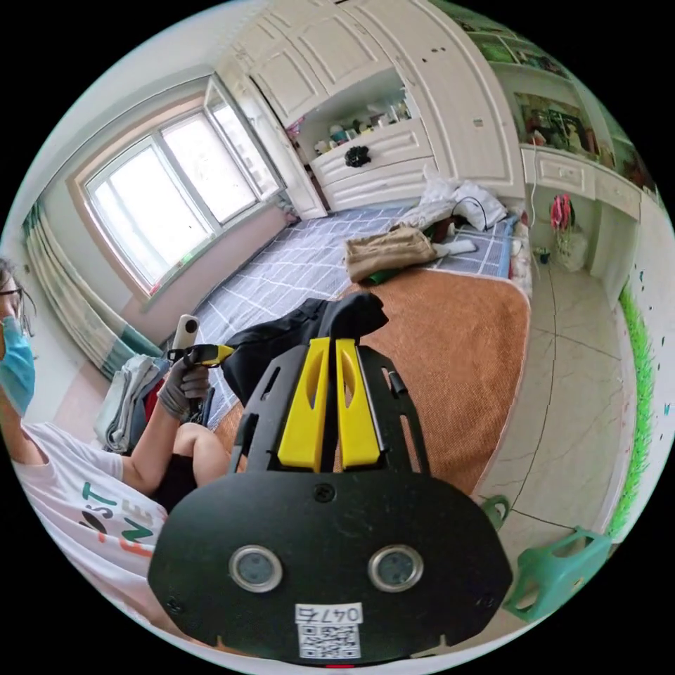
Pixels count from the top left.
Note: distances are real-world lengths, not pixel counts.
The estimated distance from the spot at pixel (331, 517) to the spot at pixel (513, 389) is 0.450 m.
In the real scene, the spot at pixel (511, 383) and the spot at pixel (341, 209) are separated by 1.647 m, point to point.
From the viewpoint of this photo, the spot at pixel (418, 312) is 0.536 m away.
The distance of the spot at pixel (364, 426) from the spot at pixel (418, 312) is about 0.528 m.
